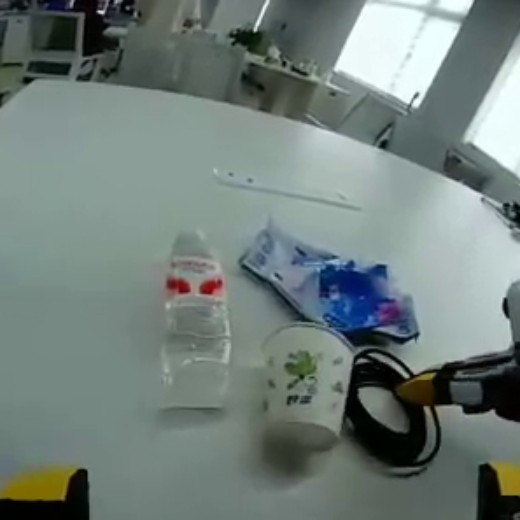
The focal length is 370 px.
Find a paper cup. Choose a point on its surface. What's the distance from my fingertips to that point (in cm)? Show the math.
Where the fingertips would meet: pixel (276, 452), depth ~ 12.4 cm
Paper cup: pixel (310, 356), depth ~ 26.0 cm
Forward = object depth - fingertip depth = 26.0 - 12.4 = 13.6 cm
Right of the fingertips ~ 2.1 cm
Down from the fingertips ~ -1.8 cm
Distance = sqrt(forward**2 + right**2 + down**2) = sqrt(13.6**2 + 2.1**2 + (-1.8)**2) = 13.9 cm
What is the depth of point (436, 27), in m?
2.664
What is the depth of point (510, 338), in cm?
55.3
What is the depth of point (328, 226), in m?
0.569
